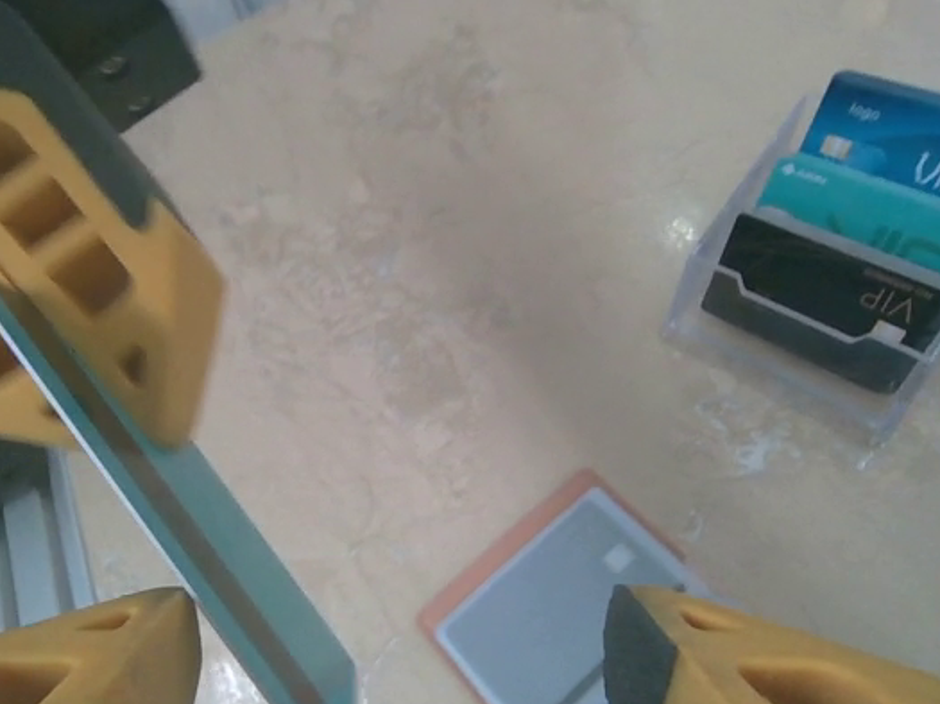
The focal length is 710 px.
For it to be horizontally centred in the picture, the teal credit card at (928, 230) would have to travel to the left.
With respect to the card holder at (837, 323), the fingertips show up on the left side of the frame.
